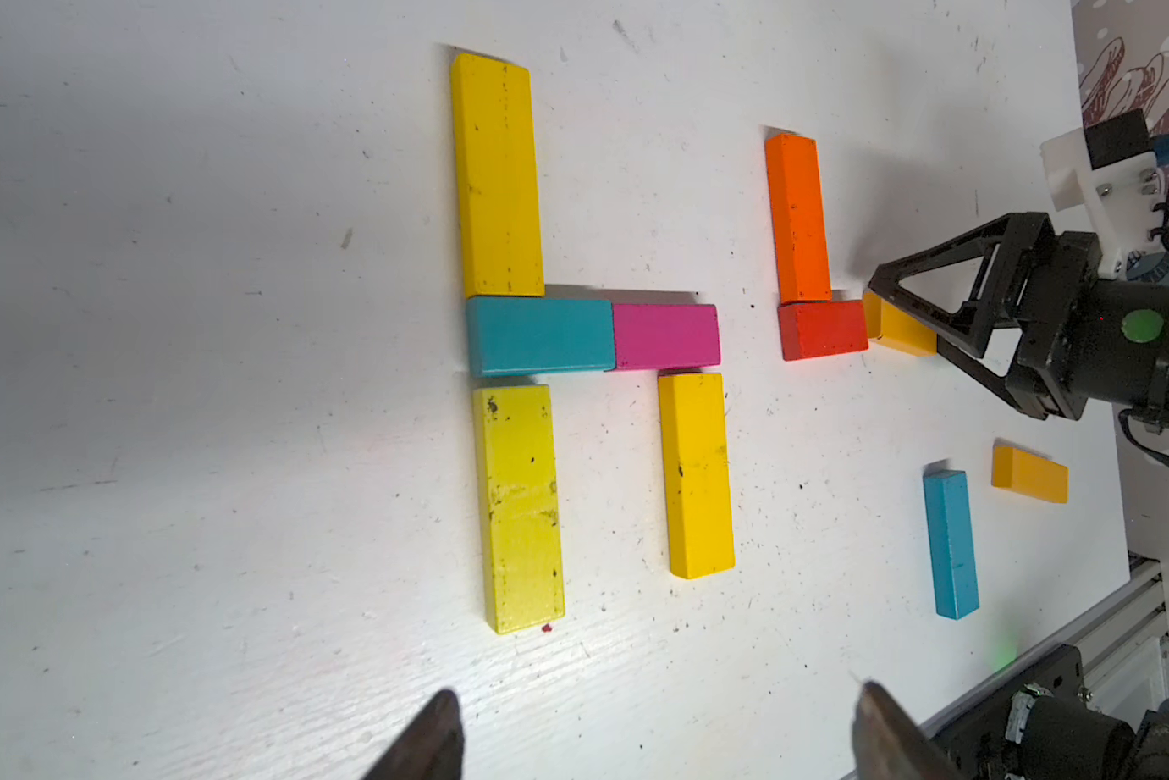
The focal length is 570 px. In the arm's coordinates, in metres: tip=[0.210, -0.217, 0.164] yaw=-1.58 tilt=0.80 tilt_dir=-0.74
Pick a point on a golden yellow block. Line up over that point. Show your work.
Golden yellow block: pixel (686, 392)
Going straight down, the gripper lands at: (436, 564)
Error right in the image ≈ 0.106 m
Error up in the image ≈ 0.065 m
Image right, in the arm's axes = (cos(yaw), sin(yaw)) = (cos(-1.58), sin(-1.58)) = (-0.009, -1.000)
Image up, in the arm's axes = (-sin(yaw), cos(yaw)) = (1.000, -0.009)
Move = error right · image right + error up · image up = 0.106 · (-0.009, -1.000) + 0.065 · (1.000, -0.009) = (0.064, -0.107) m
New position = tip + move = (0.210, -0.217) + (0.064, -0.107) = (0.274, -0.324) m
Distance to move = √(0.064² + (-0.107)²) = 0.125 m
Lined up already (within 0.02 m)? 0.125 ≥ 0.02, so no
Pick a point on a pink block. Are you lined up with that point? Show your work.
Pink block: pixel (664, 336)
Going straight down, the gripper lands at: (436, 564)
Error right in the image ≈ 0.094 m
Error up in the image ≈ 0.089 m
Image right, in the arm's axes = (cos(yaw), sin(yaw)) = (cos(-1.58), sin(-1.58)) = (-0.009, -1.000)
Image up, in the arm's axes = (-sin(yaw), cos(yaw)) = (1.000, -0.009)
Move = error right · image right + error up · image up = 0.094 · (-0.009, -1.000) + 0.089 · (1.000, -0.009) = (0.088, -0.095) m
New position = tip + move = (0.210, -0.217) + (0.088, -0.095) = (0.298, -0.312) m
Distance to move = √(0.088² + (-0.095)²) = 0.129 m
Lined up (within 0.02 m)? 0.129 ≥ 0.02, so no
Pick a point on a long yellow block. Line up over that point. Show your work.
Long yellow block: pixel (512, 410)
Going straight down, the gripper lands at: (436, 564)
Error right in the image ≈ 0.024 m
Error up in the image ≈ 0.054 m
Image right, in the arm's axes = (cos(yaw), sin(yaw)) = (cos(-1.58), sin(-1.58)) = (-0.009, -1.000)
Image up, in the arm's axes = (-sin(yaw), cos(yaw)) = (1.000, -0.009)
Move = error right · image right + error up · image up = 0.024 · (-0.009, -1.000) + 0.054 · (1.000, -0.009) = (0.054, -0.024) m
New position = tip + move = (0.210, -0.217) + (0.054, -0.024) = (0.264, -0.241) m
Distance to move = √(0.054² + (-0.024)²) = 0.059 m
Lined up already (within 0.02 m)? 0.059 ≥ 0.02, so no
